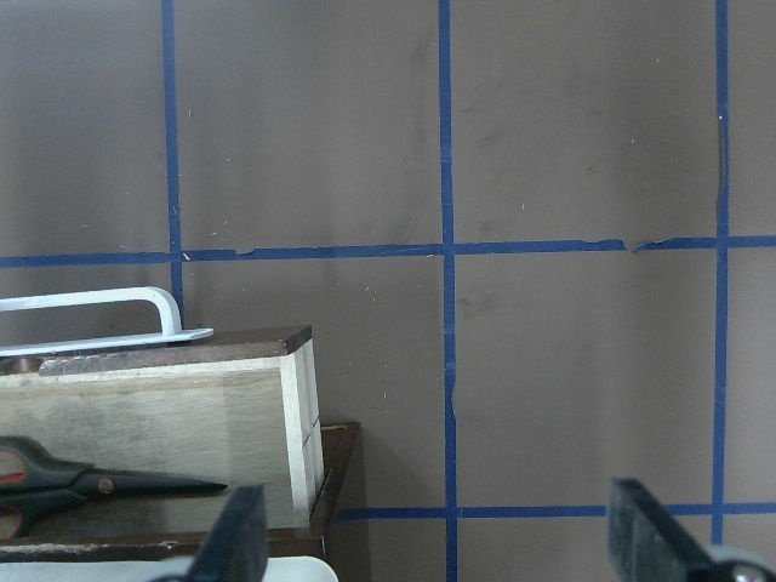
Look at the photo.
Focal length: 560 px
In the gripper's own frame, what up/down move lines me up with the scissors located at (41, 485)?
99 mm down
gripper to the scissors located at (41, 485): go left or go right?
Left
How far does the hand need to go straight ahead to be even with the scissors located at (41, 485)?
~215 mm
